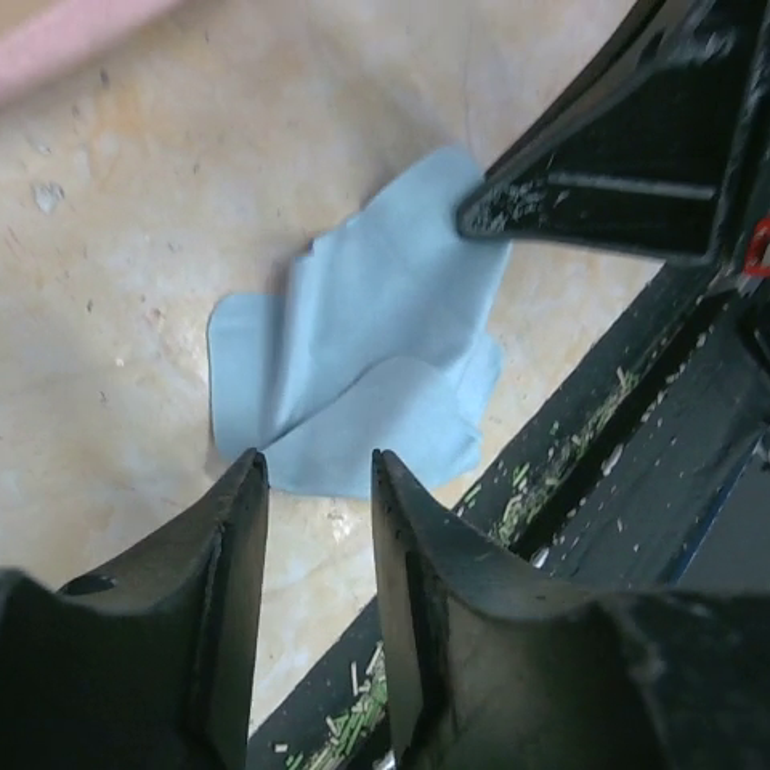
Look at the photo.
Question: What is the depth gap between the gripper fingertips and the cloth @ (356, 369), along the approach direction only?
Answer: Around 6.0 cm forward.

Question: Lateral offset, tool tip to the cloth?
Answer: Approximately 1.2 cm to the right.

